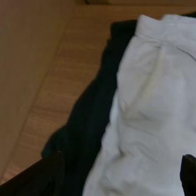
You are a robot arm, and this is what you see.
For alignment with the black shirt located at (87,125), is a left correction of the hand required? yes
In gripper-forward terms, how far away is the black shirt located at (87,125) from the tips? 6.2 in.
